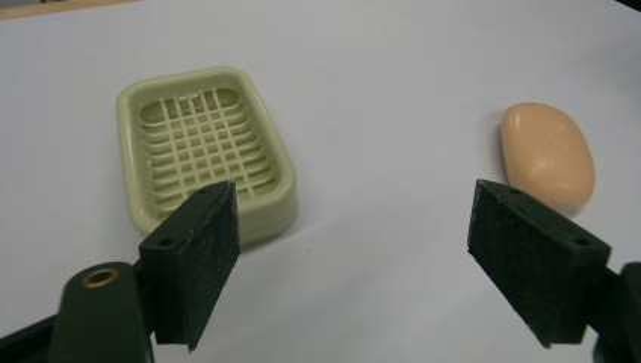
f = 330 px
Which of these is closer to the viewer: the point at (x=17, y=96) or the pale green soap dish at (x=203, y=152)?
pale green soap dish at (x=203, y=152)
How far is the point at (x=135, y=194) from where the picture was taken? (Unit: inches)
6.4
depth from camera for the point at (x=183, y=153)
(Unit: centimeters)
20.0
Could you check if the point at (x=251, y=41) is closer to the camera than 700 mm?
yes
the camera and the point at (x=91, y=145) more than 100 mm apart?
yes
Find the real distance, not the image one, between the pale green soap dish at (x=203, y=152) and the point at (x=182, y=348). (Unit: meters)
0.111
